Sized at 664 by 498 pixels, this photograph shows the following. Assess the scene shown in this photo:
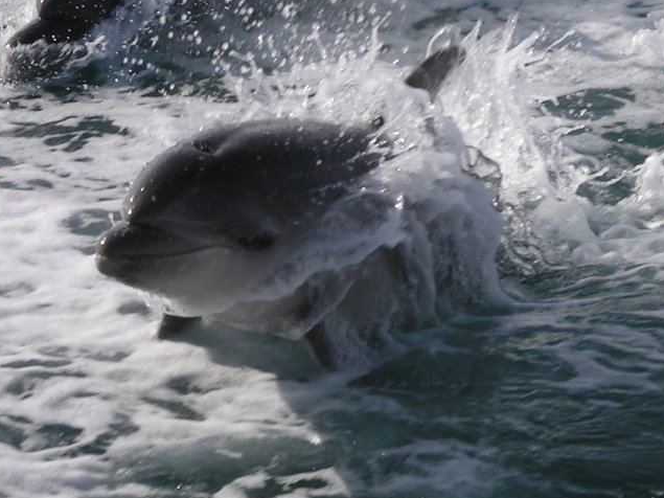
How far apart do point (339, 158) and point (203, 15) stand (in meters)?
5.53

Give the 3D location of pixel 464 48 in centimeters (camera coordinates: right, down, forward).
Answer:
(74, -112, 779)

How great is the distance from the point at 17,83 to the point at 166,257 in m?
5.05

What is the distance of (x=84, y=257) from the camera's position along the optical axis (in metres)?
7.34

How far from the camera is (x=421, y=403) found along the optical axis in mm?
5777

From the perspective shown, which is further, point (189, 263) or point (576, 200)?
point (576, 200)

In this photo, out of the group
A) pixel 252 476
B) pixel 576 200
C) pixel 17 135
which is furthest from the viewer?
pixel 17 135

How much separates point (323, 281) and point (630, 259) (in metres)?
1.66

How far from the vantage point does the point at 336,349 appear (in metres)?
6.14

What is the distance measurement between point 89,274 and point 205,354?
114cm

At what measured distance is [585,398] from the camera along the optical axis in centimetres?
568

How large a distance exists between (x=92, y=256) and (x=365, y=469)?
2.57m

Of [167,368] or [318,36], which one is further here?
[318,36]

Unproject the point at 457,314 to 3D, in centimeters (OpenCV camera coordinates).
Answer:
(59, 31, 654)

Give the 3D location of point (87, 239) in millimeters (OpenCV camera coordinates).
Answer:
(-1353, -55, 7605)

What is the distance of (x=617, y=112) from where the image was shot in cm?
894

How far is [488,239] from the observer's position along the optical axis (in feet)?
22.1

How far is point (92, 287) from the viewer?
7.02m

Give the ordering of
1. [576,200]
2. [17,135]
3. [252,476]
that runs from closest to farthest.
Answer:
[252,476] → [576,200] → [17,135]

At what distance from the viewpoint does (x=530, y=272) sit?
6859 mm

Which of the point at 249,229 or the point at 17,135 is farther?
the point at 17,135

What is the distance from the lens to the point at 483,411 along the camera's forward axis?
18.5 feet

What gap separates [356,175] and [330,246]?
0.39 m
